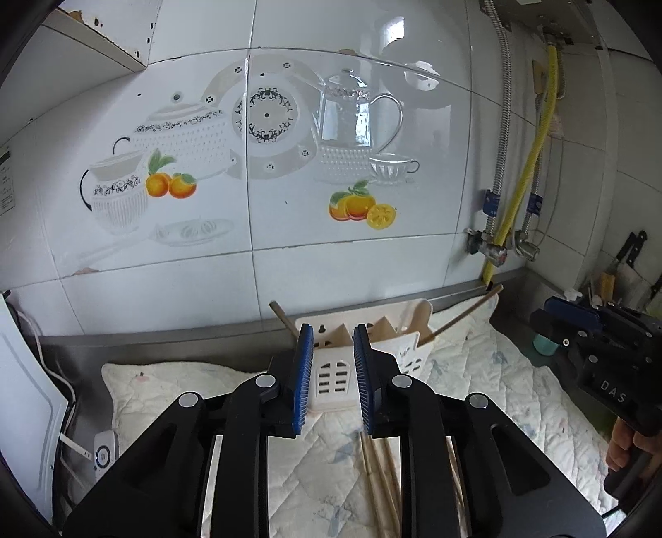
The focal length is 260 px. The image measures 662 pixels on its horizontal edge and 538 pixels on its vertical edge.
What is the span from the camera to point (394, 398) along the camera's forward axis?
0.239 feet

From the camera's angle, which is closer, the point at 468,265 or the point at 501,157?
the point at 501,157

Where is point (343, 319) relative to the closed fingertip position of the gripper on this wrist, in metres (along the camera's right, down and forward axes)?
(0.014, 0.035, 0.210)

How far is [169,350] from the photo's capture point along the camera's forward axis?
300mm

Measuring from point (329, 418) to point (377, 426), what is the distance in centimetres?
31.8

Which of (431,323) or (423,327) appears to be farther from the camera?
(431,323)

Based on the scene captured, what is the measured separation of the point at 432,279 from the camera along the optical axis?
43.9 centimetres

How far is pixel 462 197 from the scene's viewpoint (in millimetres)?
379

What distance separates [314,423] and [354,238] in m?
0.273

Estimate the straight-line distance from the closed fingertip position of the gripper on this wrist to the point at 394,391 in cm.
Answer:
6.1

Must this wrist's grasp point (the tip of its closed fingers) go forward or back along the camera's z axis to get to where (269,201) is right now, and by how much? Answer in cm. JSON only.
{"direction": "forward", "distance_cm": 15.9}

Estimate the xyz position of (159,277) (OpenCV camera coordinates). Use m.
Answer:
(-0.228, 0.012, 0.281)

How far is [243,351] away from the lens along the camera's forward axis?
1.112 feet

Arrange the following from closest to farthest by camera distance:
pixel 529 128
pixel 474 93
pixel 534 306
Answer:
pixel 474 93 → pixel 529 128 → pixel 534 306

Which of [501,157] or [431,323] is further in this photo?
[431,323]

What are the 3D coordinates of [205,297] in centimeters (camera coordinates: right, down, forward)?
(-17.4, 4.1, 31.7)

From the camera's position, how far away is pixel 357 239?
35.3 centimetres

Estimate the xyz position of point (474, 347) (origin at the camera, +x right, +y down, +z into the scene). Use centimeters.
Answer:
(29.3, 16.6, 45.3)

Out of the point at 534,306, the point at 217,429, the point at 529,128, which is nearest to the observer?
the point at 217,429

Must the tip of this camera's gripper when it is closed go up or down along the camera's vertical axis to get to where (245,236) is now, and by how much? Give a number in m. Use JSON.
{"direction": "up", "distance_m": 0.072}

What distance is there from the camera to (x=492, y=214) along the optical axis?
369 millimetres

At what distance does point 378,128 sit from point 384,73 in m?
0.080

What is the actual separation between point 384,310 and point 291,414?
0.974 ft

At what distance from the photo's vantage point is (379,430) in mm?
64

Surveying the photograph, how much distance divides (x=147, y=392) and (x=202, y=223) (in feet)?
0.965

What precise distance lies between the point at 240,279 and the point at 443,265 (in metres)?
0.342

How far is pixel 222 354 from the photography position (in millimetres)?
329
